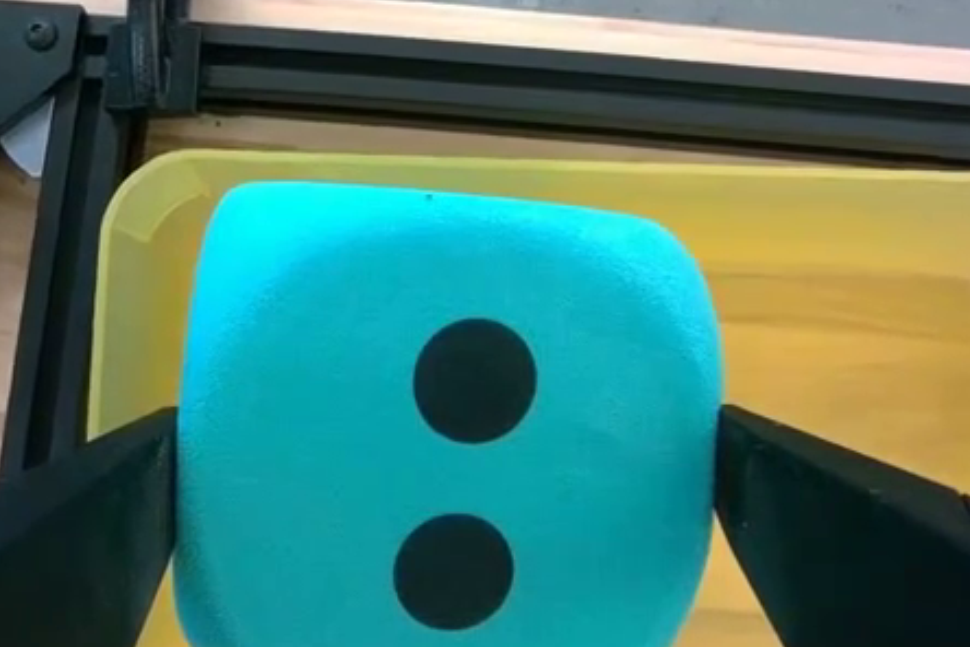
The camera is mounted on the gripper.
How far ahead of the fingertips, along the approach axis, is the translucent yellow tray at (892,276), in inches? 4.2
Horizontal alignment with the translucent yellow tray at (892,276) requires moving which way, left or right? right
